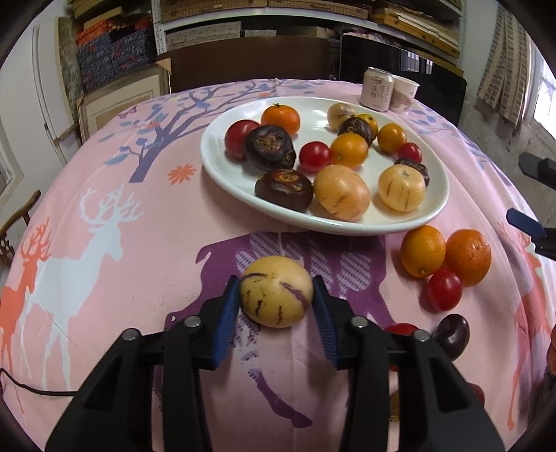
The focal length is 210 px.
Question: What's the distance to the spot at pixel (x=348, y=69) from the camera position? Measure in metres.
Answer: 2.141 metres

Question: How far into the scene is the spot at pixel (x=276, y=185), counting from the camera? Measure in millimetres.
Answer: 140 millimetres

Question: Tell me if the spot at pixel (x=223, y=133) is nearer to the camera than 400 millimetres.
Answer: Yep

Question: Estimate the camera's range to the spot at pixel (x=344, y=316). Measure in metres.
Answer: 0.083 metres

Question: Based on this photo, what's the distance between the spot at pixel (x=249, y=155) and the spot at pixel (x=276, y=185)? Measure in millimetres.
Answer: 48 millimetres

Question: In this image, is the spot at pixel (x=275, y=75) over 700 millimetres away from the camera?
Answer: Yep

